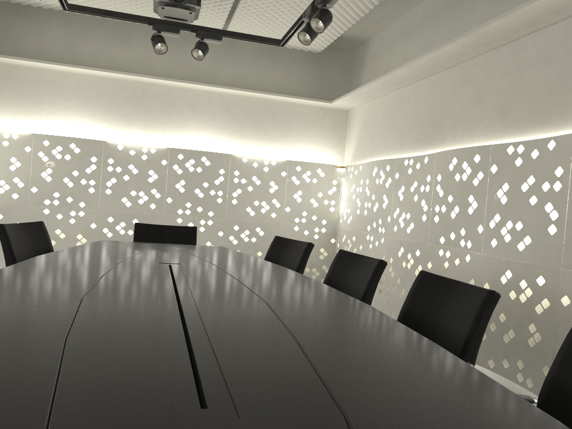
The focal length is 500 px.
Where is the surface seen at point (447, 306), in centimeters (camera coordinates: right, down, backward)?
(53, 30, -164)

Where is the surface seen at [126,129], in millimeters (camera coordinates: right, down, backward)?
(-1542, -824, -4789)

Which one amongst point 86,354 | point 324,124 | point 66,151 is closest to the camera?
point 86,354

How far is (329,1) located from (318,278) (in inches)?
125

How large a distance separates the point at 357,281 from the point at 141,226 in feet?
5.53

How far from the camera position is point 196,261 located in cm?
233

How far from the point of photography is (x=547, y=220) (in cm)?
247

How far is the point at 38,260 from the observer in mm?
1975

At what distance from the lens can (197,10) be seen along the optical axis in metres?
3.55

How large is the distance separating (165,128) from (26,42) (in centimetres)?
143

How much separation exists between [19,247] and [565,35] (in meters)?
2.97

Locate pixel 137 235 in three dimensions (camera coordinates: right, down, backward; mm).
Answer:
(-978, 138, -3268)

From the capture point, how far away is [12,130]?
14.9 ft

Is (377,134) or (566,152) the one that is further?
(377,134)

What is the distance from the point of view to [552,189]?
2462 millimetres

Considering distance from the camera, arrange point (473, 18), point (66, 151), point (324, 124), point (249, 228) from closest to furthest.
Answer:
point (473, 18), point (66, 151), point (249, 228), point (324, 124)

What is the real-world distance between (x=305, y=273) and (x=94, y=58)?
9.64 feet

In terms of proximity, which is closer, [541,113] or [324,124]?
[541,113]

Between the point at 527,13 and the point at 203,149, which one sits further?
the point at 203,149

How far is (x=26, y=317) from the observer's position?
1.13 meters

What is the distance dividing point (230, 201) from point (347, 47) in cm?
207

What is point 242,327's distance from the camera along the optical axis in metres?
1.20

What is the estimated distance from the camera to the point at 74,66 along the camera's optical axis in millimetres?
4428
